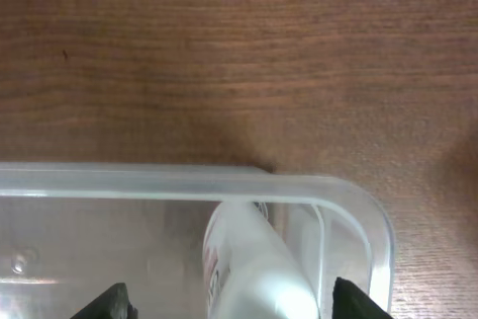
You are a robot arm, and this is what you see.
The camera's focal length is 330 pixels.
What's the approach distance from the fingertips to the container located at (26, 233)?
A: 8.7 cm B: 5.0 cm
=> A
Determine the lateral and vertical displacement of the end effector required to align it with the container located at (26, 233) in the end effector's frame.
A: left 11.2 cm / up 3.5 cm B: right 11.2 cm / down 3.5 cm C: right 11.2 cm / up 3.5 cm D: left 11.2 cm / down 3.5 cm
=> D
